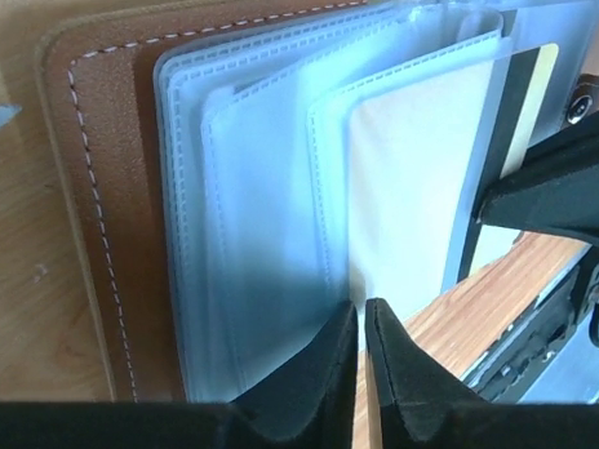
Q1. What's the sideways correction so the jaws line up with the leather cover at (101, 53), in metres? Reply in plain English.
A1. Roughly 0.034 meters to the left.

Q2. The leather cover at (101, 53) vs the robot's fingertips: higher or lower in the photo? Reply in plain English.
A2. In the photo, the leather cover at (101, 53) appears higher than the robot's fingertips.

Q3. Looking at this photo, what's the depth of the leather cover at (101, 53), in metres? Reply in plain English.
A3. 0.075 meters, roughly.

